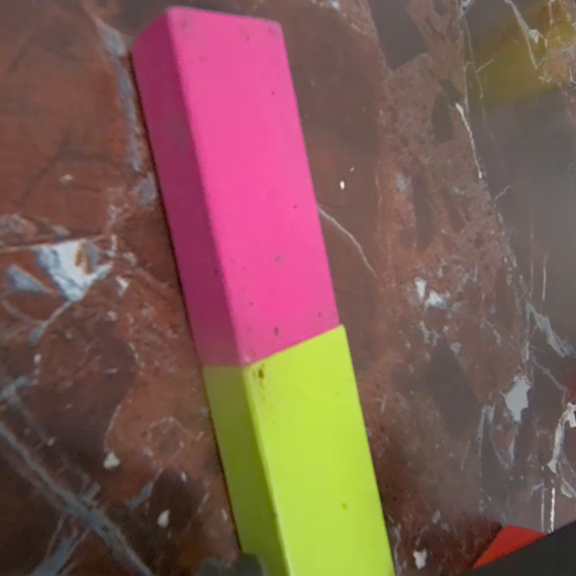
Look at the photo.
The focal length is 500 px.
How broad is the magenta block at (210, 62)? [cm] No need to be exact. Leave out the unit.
3

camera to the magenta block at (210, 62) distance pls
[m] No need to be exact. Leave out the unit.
0.09

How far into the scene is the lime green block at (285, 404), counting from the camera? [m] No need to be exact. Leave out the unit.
0.10

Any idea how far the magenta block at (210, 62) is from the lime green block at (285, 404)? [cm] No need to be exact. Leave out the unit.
6

